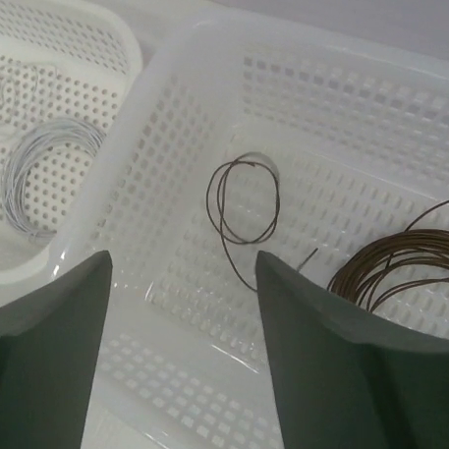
Question: To push the neat round brown coil at column 419, row 262 toward the round white coil at column 50, row 170, which side of the neat round brown coil at column 419, row 262 does my hand go on, left or right, from the camera's view?
Answer: right

Question: If a pointer moved straight across the picture from left to right, would it pass the round white coil at column 50, row 170 before the neat round brown coil at column 419, row 262?
Answer: yes

Question: After mirroring the image top-to-bottom, which would appear higher, the round white coil at column 50, row 170 or the neat round brown coil at column 419, row 262?
Answer: the neat round brown coil

Question: If you cropped rows off the bottom of the photo one at a time, which of the neat round brown coil at column 419, row 262 or the round white coil at column 50, row 170 would disappear first?
Answer: the neat round brown coil

